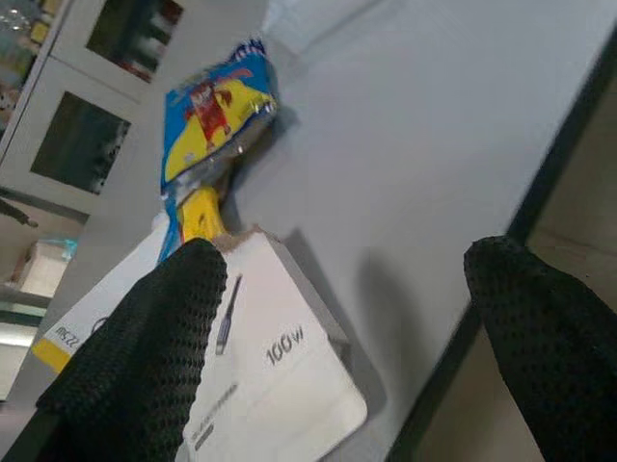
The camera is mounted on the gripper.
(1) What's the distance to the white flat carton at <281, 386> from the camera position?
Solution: 15.1 cm
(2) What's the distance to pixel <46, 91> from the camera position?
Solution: 96.2 cm
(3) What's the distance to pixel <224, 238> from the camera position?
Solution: 20.5 cm
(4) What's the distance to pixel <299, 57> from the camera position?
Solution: 28.2 cm
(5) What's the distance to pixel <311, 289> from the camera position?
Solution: 17.3 cm
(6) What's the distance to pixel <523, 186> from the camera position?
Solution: 12.8 cm
